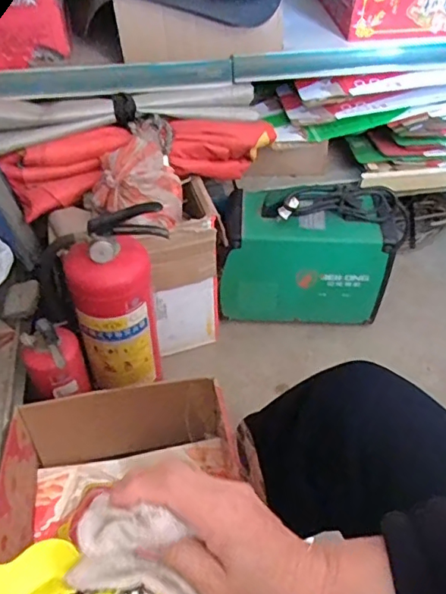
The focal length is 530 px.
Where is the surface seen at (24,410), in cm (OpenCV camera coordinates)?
(-29.1, 16.7, 79.7)

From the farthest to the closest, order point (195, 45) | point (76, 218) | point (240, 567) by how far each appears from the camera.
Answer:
point (195, 45)
point (76, 218)
point (240, 567)

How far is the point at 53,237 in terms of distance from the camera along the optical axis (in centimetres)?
91.8

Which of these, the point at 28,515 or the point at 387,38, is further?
the point at 387,38

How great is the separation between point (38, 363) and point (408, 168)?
90.3 centimetres

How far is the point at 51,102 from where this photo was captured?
0.981m

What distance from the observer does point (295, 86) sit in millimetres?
1127

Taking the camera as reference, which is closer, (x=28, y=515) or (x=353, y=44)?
(x=28, y=515)

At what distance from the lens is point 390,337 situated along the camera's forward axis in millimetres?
1142

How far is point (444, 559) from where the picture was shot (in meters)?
0.320

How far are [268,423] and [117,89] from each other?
67.7 centimetres

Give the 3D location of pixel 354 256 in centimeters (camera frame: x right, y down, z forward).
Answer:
(26.5, -8.1, 104.1)

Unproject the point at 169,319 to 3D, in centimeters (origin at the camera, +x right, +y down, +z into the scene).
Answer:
(-10.5, 4.3, 104.8)

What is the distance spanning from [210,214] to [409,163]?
54.9cm

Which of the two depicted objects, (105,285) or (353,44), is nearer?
(105,285)

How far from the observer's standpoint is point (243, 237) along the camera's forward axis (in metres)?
1.019

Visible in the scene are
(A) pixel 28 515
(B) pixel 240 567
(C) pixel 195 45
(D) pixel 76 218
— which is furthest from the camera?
(C) pixel 195 45

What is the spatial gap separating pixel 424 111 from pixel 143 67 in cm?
60.5

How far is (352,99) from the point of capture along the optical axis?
1.085m

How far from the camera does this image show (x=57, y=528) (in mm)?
799

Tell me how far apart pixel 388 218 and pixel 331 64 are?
0.335 m

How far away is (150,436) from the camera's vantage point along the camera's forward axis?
872 mm

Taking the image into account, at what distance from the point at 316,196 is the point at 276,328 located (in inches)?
12.47
